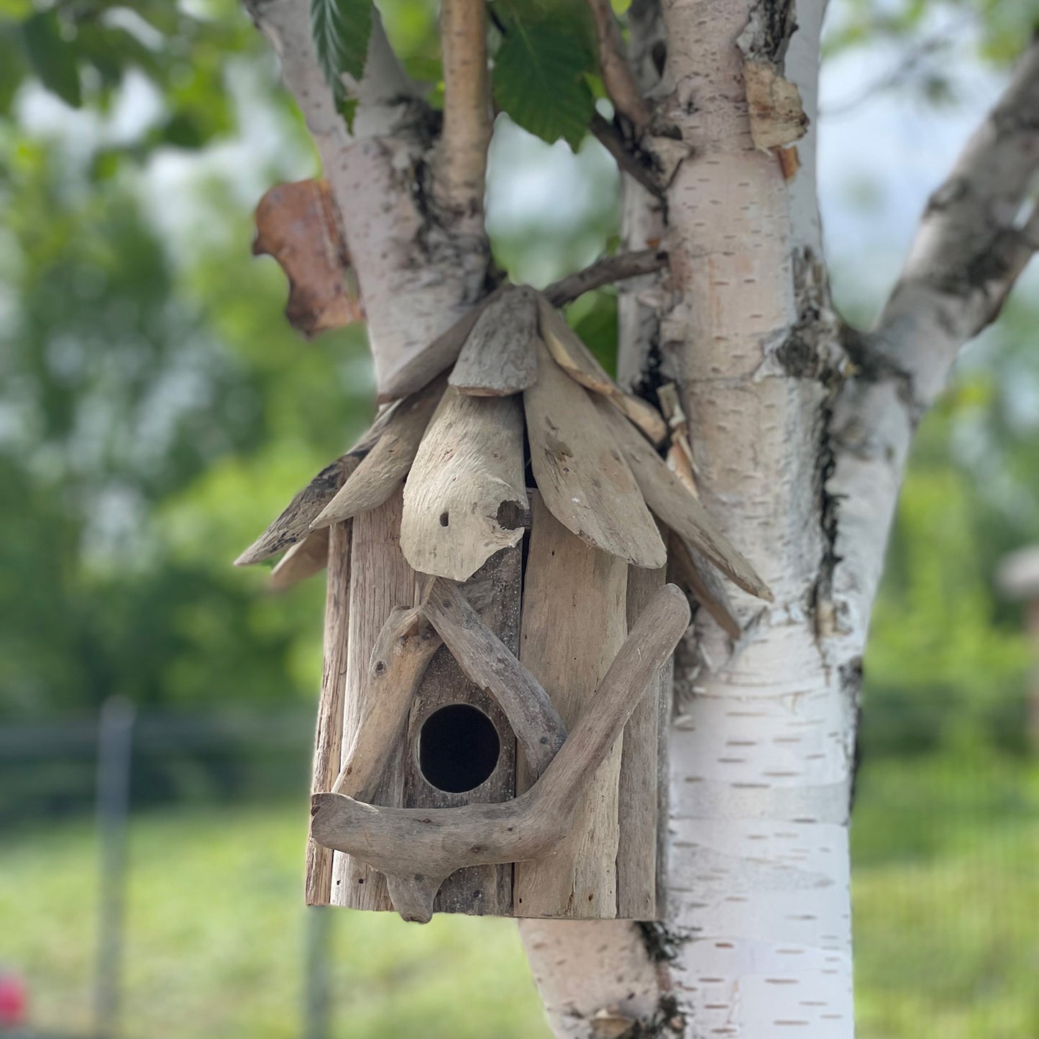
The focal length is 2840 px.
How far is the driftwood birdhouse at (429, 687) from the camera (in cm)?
114.3
